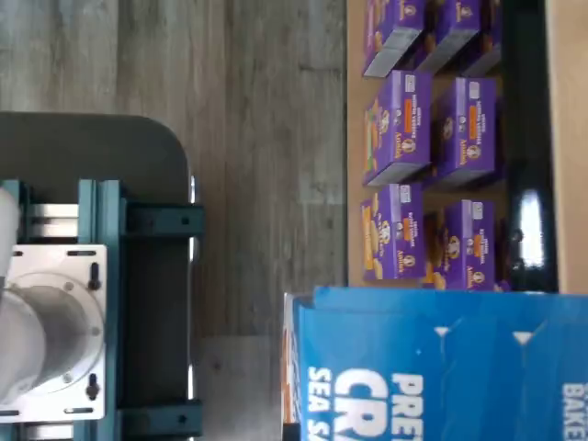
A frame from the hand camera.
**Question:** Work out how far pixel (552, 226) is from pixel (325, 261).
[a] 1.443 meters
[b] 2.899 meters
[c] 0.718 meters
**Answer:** c

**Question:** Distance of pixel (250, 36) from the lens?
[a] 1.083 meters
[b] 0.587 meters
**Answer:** a

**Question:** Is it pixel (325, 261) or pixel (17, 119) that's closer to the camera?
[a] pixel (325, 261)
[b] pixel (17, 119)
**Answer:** b

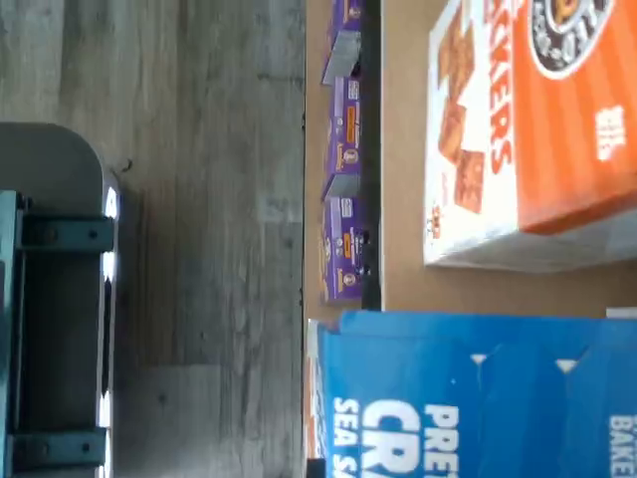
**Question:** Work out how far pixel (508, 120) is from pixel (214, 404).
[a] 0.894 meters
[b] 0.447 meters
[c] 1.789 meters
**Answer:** a

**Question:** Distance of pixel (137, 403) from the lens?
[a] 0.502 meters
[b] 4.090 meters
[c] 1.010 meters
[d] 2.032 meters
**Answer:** c

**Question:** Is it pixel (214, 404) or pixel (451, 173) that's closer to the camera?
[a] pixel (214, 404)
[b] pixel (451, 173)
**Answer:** b

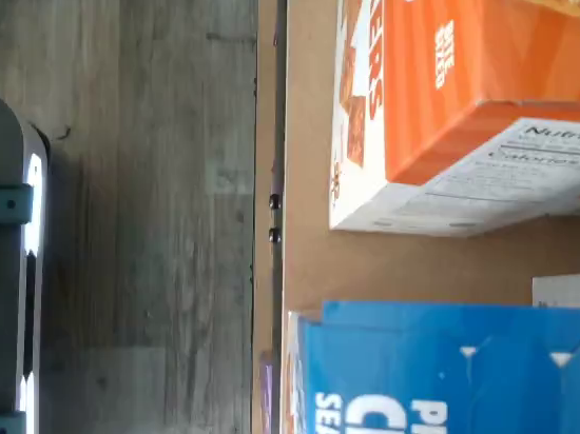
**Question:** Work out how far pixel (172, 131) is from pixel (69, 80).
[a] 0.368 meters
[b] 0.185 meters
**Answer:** b

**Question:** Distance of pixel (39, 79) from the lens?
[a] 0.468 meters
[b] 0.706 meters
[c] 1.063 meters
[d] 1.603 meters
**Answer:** c

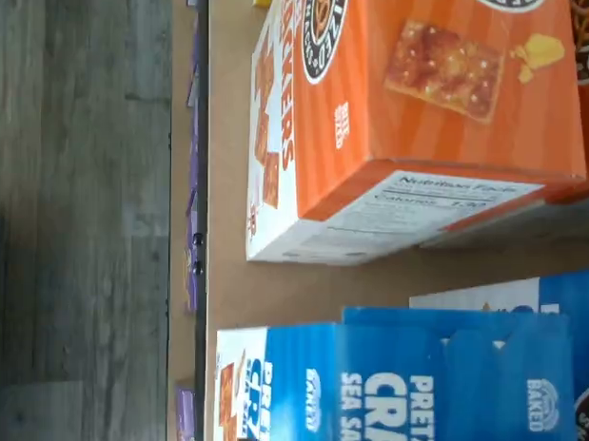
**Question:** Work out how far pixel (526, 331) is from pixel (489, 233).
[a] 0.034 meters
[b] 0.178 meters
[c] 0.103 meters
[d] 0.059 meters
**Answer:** b

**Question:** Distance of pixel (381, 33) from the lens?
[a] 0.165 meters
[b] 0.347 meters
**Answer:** a

